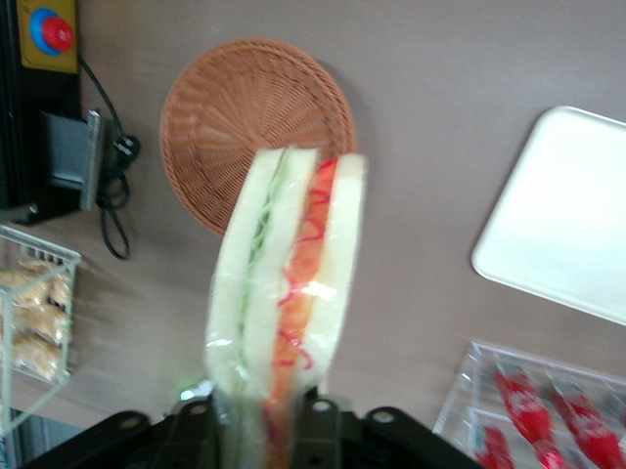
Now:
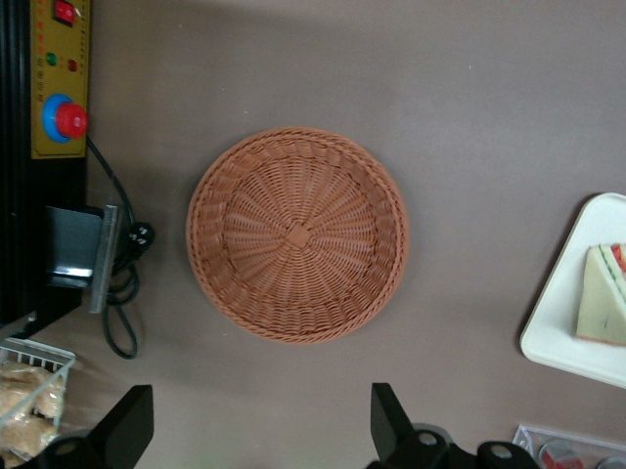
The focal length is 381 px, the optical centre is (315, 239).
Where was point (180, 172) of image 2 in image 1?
[159, 88]
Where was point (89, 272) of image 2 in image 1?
[81, 175]
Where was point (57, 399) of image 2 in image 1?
[66, 289]
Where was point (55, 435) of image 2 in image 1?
[67, 320]
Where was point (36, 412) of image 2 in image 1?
[53, 302]
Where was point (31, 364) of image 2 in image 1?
[46, 260]
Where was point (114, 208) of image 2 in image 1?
[97, 116]
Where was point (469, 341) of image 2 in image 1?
[423, 256]
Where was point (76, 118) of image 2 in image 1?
[61, 31]
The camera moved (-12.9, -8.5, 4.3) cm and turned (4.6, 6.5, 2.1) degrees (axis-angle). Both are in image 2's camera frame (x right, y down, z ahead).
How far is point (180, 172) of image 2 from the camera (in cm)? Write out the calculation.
In image 1: (159, 88)
Lens distortion: small
Corrected for the turn = (159, 88) rotated by (-4.6, -6.5, -2.1) degrees = (106, 122)
Parallax in x = 106 − 180 = -74 px
Pixels from centre = 106 − 315 = -209 px
Depth = (focal length × move right − pixels from centre × move ahead) ÷ parallax = (381 × (-12.9) − (-209) × 4.3) ÷ (-74) = (-4914.9 − (-898.7)) ÷ (-74) = -4016.2 ÷ (-74) = 54.3 cm
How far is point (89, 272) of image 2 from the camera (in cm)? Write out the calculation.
In image 1: (81, 175)
Lens distortion: small
Corrected for the turn = (81, 175) rotated by (-4.6, -6.5, -2.1) degrees = (18, 212)
Parallax in x = 18 − 89 = -71 px
Pixels from centre = 18 − 315 = -297 px
Depth = (focal length × move right − pixels from centre × move ahead) ÷ parallax = (381 × (-12.9) − (-297) × 4.3) ÷ (-71) = (-4914.9 − (-1277.1)) ÷ (-71) = -3637.8 ÷ (-71) = 51.2 cm
